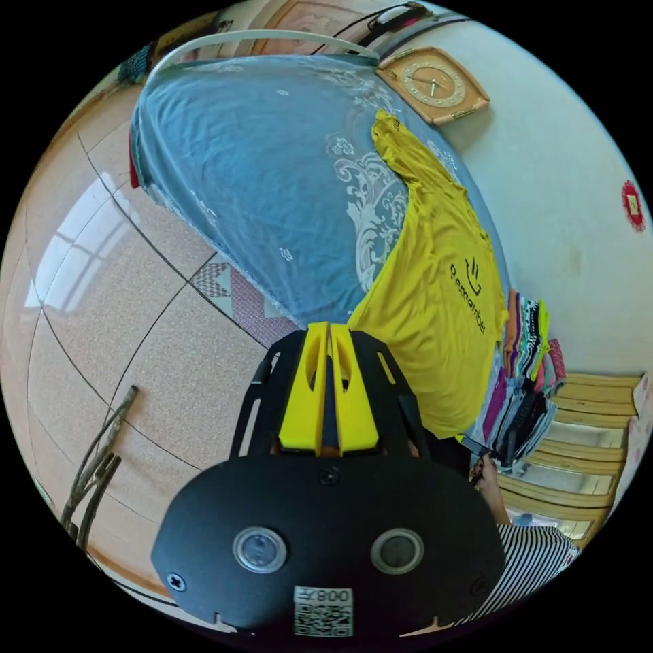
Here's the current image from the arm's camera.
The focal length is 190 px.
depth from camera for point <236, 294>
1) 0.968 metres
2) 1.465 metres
1

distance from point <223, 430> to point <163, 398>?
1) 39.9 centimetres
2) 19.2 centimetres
1

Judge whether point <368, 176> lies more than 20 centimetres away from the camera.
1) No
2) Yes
2

